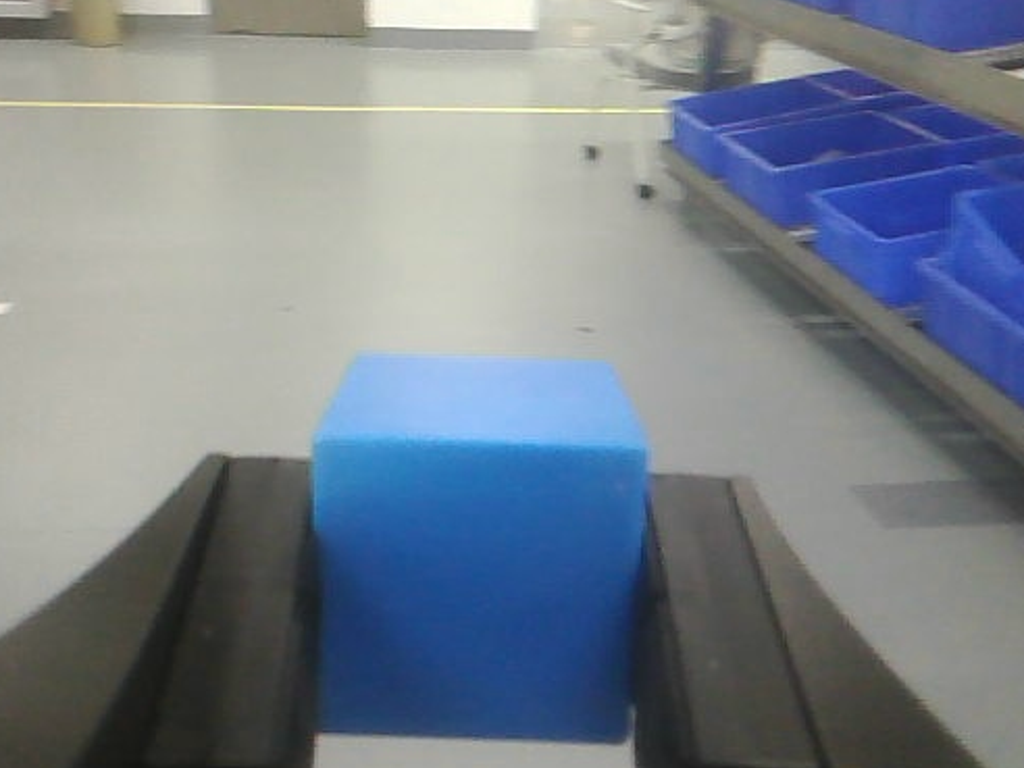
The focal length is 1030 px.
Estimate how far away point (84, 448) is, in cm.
189.2
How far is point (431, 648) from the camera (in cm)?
11.4
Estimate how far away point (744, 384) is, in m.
2.209
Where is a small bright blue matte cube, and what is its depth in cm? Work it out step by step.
Position in the image: (477, 540)
Edges: (316, 541), (643, 554)
Size in the image = √((643 - 316)² + (554 - 541)²) = 327 px
Physical size ≈ 3.5 cm
Depth = focal length · physical size / size in the image = 1030 · 3.5 / 327 = 11.0 cm
